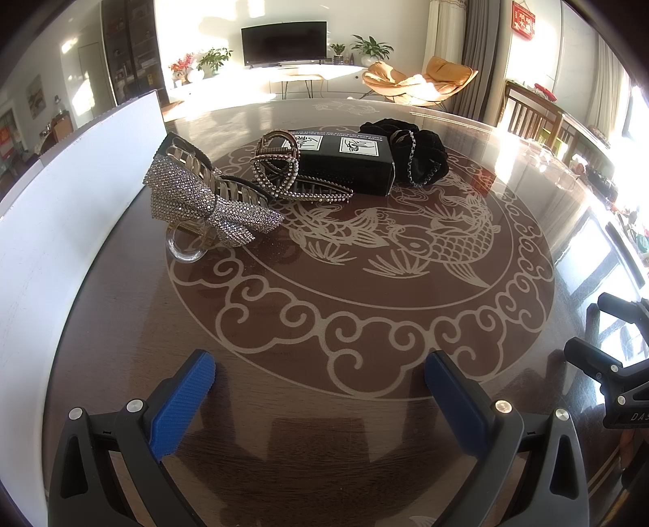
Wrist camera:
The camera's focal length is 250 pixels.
Which one's nearer, the point at x=300, y=411 or the point at x=244, y=203?
The point at x=300, y=411.
Which one's nearer, the point at x=199, y=188 or the point at x=482, y=262?
The point at x=199, y=188.
Which one's nearer, the point at x=460, y=163 or the point at x=297, y=70?
The point at x=460, y=163.
